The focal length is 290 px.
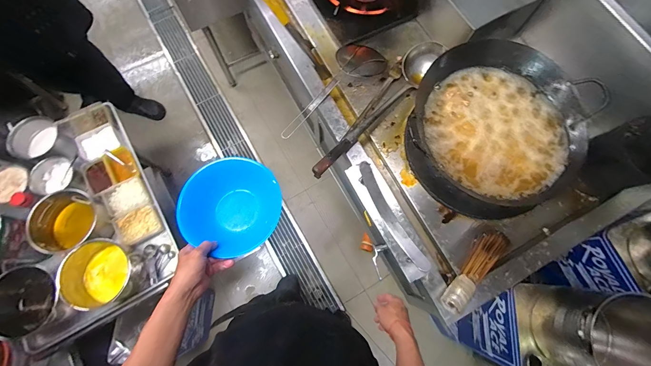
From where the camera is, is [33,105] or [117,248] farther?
[33,105]

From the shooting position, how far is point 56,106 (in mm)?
1779

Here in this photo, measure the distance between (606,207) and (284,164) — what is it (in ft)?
4.430

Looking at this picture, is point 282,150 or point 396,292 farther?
point 282,150

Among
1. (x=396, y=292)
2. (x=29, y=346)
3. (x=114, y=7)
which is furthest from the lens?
(x=114, y=7)

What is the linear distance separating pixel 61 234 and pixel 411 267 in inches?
41.15

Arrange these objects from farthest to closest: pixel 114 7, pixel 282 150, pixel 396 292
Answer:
1. pixel 114 7
2. pixel 282 150
3. pixel 396 292

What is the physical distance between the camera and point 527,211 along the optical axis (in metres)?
0.797

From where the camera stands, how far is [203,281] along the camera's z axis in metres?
0.549

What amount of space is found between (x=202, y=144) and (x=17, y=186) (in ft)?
2.854

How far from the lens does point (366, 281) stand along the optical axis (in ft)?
4.926

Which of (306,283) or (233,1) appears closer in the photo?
(233,1)

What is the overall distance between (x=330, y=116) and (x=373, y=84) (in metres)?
0.197

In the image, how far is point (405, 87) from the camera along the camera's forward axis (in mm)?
898

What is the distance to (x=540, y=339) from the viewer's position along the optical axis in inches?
30.13

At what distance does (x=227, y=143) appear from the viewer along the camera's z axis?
5.667 feet

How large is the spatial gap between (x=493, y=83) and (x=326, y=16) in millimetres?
564

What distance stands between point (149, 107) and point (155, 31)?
29.07 inches

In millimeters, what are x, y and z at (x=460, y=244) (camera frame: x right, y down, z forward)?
(374, 170, 805)

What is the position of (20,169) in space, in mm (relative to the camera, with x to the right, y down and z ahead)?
(-948, -41, 906)

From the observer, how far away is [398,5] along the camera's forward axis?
3.168ft

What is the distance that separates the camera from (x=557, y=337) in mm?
703

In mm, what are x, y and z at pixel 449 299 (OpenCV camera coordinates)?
(288, 269, 674)
